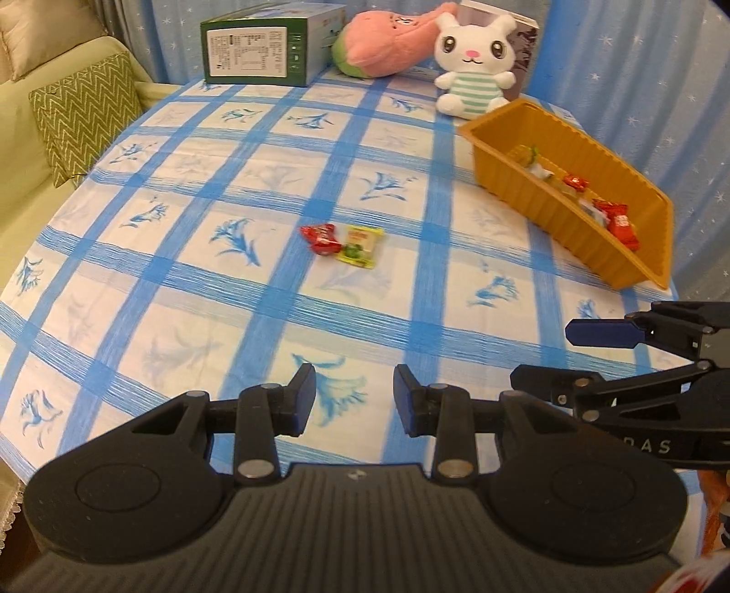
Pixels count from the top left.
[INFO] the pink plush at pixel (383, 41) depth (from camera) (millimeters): 454
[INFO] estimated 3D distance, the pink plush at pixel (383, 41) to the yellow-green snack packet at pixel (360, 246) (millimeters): 411
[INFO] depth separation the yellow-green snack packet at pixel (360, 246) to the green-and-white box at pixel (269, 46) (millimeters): 153
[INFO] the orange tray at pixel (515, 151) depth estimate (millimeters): 419
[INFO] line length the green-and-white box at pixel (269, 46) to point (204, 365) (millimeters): 498
